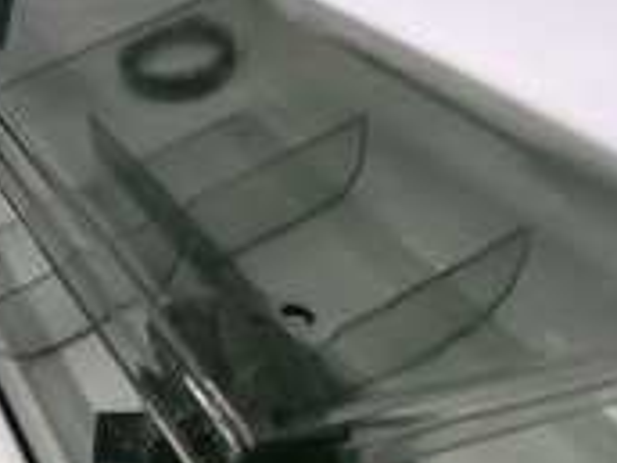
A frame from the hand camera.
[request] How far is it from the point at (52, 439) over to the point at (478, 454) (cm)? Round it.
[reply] approx. 10 centimetres
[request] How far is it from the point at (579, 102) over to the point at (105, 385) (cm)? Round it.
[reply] approx. 17 centimetres
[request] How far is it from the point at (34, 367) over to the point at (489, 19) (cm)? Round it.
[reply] approx. 21 centimetres
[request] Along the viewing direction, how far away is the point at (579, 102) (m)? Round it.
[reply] approx. 0.27 metres
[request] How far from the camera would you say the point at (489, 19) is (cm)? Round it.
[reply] approx. 31 centimetres
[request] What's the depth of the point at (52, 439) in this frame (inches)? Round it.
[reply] approx. 7 inches
